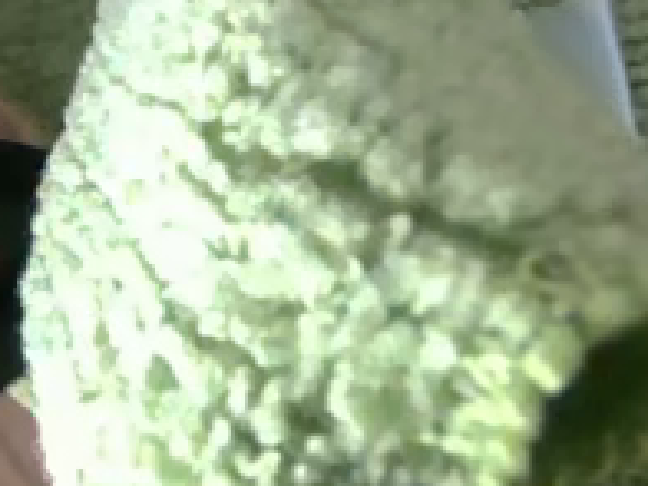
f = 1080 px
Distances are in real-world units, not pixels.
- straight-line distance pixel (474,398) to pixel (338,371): 0.9 centimeters.
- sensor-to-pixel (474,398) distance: 6.8 centimeters.
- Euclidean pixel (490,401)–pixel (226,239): 2.1 centimeters.
